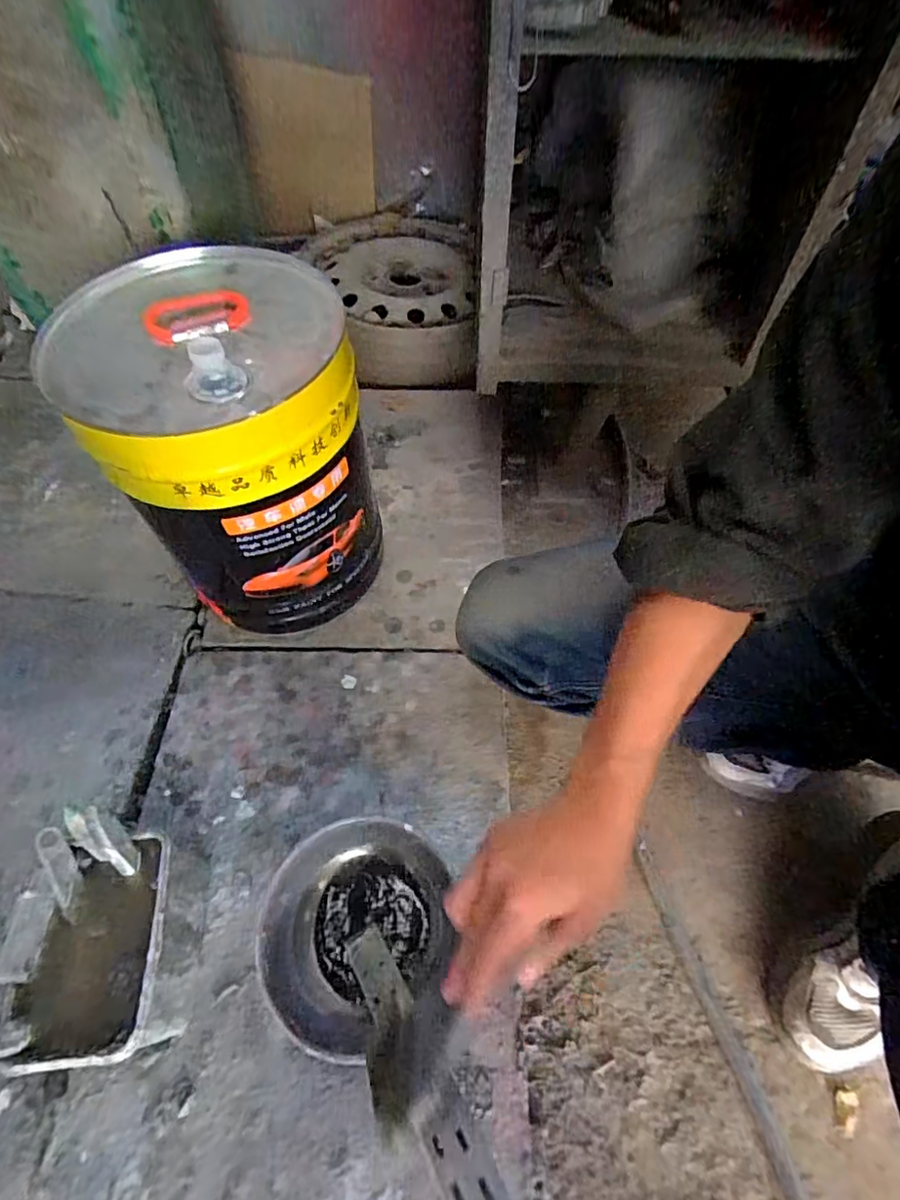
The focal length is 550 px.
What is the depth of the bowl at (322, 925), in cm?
49.6
